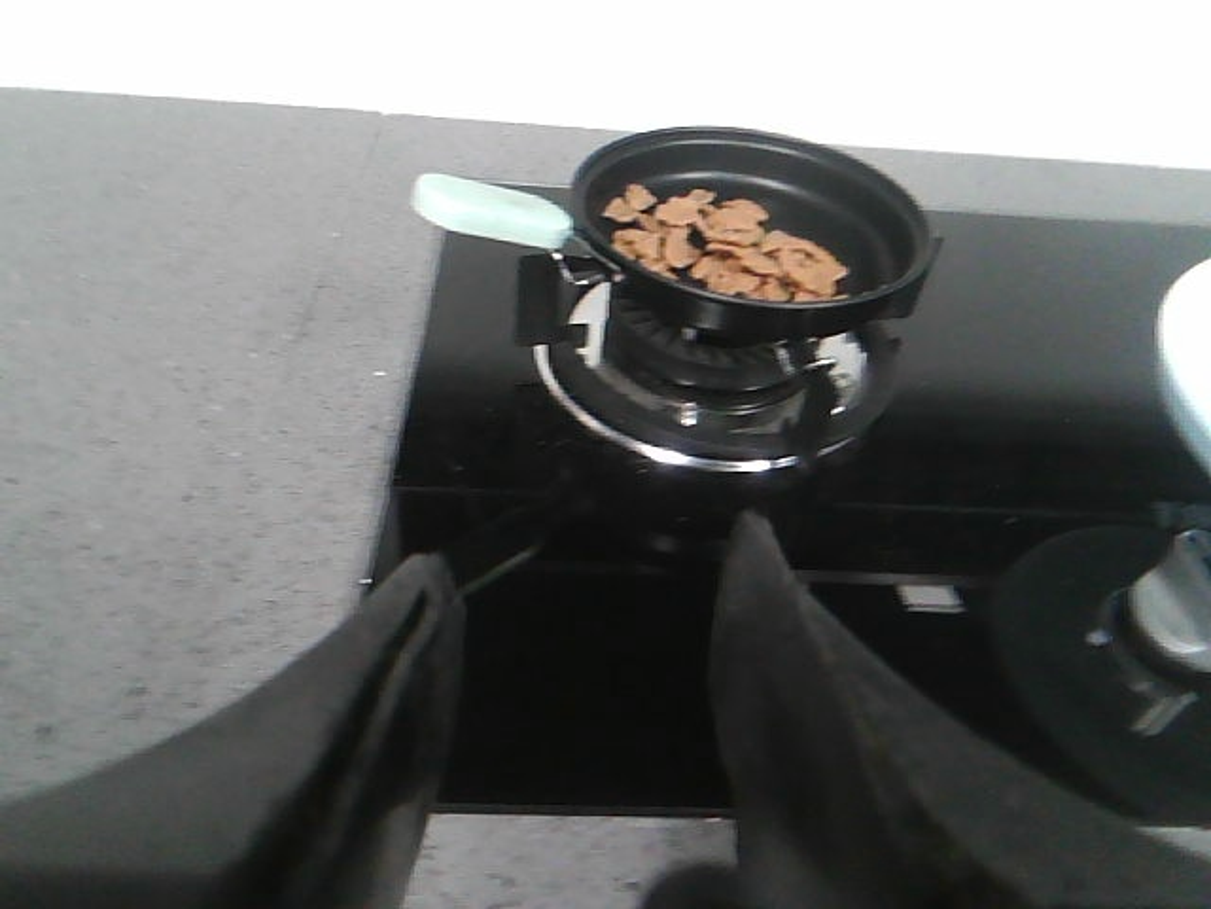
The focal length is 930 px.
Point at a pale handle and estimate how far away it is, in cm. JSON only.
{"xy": [464, 207], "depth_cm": 34.2}
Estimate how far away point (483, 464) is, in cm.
41.0
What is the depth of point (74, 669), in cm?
32.2
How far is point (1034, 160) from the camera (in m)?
0.712
